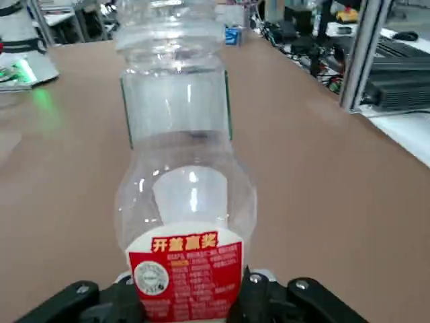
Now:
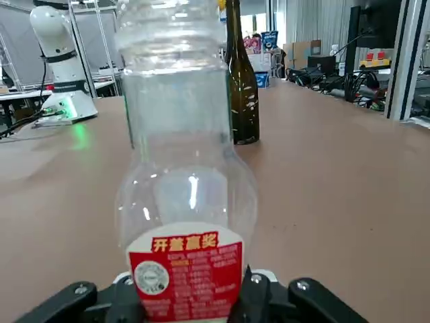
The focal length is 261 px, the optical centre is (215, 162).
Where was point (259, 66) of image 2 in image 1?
[231, 19]
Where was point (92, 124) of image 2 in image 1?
[57, 91]
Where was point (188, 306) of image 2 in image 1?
moved
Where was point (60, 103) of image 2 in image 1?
[13, 66]
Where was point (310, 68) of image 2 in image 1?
[285, 23]
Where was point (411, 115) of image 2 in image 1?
[361, 103]
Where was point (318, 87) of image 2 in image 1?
[288, 49]
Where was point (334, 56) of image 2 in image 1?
[310, 10]
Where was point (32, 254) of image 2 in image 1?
[17, 263]
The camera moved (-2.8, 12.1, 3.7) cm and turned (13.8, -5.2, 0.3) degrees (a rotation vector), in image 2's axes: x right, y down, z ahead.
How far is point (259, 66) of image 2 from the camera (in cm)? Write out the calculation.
Same point in image 1: (231, 19)
Lens distortion: small
Corrected for the turn = (231, 19) rotated by (-13.8, 5.2, -0.3) degrees = (252, 91)
Parallax in y = 91 - 66 = 25 px
Pixels from centre = 91 - 162 = -71 px
Depth = (focal length * move down - pixels from centre * move ahead) / parallax = (261 * 12.1 - (-71) * 3.7) / 25 = (3158.1 - (-262.7)) / 25 = 3420.8 / 25 = 136.8 cm
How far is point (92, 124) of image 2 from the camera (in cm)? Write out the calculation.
Same point in image 1: (57, 91)
Lens distortion: small
Corrected for the turn = (57, 91) rotated by (-13.8, 5.2, -0.3) degrees = (92, 158)
Parallax in y = 158 - 124 = 34 px
Pixels from centre = 158 - 162 = -4 px
Depth = (focal length * move down - pixels from centre * move ahead) / parallax = (261 * 12.1 - (-4) * 3.7) / 34 = (3158.1 - (-14.8)) / 34 = 3172.9 / 34 = 93.3 cm
